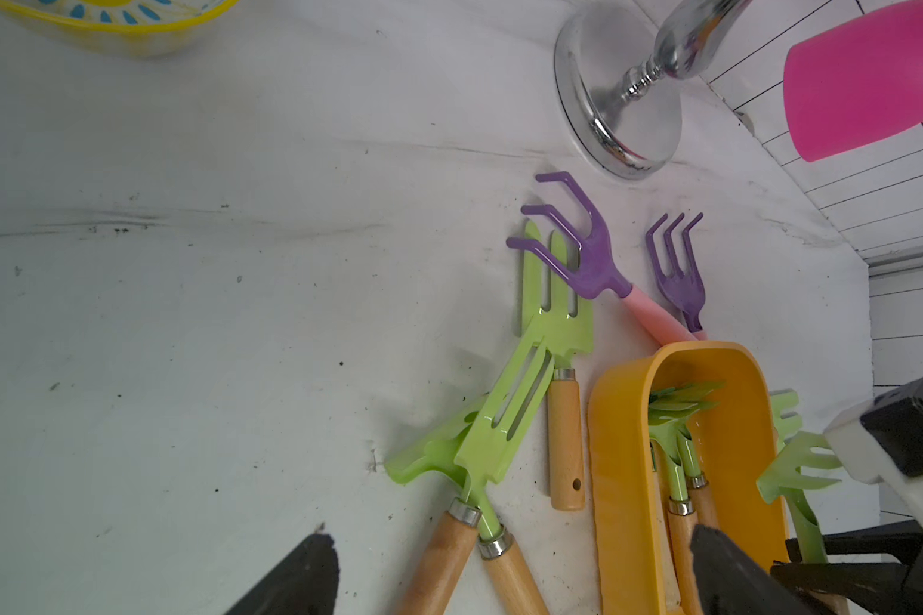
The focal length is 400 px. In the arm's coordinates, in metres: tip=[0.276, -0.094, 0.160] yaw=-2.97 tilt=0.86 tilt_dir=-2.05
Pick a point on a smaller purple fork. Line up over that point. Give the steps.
Smaller purple fork: at (678, 271)
Where the gripper would land: (344, 465)
Gap right in the picture ≈ 0.299 m
Gap up in the picture ≈ 0.146 m
Picture right, in the arm's axes = (cos(yaw), sin(yaw)) = (cos(-2.97), sin(-2.97)) = (-0.985, -0.171)
Picture up, in the arm's axes = (-sin(yaw), cos(yaw)) = (0.171, -0.985)
Move = gap right × picture right + gap up × picture up = 0.299 × (-0.985, -0.171) + 0.146 × (0.171, -0.985) = (-0.270, -0.195) m
Target = tip + move = (0.276, -0.094) + (-0.270, -0.195) = (0.006, -0.289) m
Length of the move = √((-0.270)² + (-0.195)²) = 0.333 m
Lined up before the move (within 0.02 m)? 0.333 ≥ 0.02, so no
